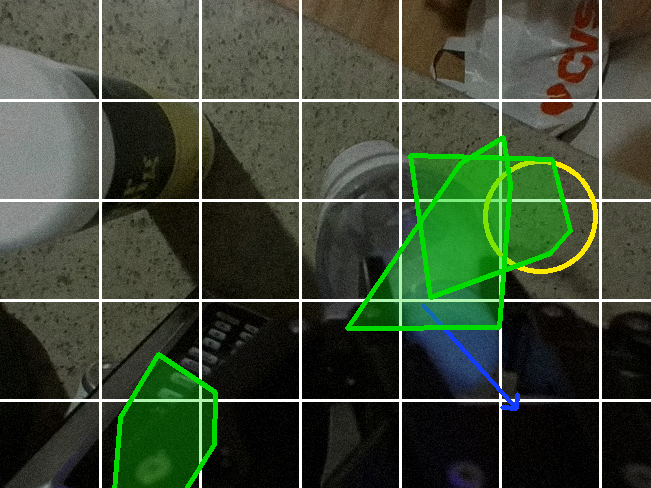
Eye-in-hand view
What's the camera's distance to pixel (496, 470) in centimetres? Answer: approximately 7.0 centimeters
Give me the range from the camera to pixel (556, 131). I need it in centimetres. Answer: approximately 99.8 centimeters
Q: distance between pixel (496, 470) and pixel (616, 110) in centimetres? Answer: approximately 106.6 centimeters
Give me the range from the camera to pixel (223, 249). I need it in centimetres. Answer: approximately 42.6 centimeters
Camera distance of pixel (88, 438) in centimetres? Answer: approximately 19.9 centimeters
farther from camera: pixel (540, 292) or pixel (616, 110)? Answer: pixel (616, 110)
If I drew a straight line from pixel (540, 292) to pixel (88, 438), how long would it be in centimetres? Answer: approximately 36.3 centimeters
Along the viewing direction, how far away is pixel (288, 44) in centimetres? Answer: approximately 39.3 centimeters
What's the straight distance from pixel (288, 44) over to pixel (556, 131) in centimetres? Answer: approximately 78.9 centimeters
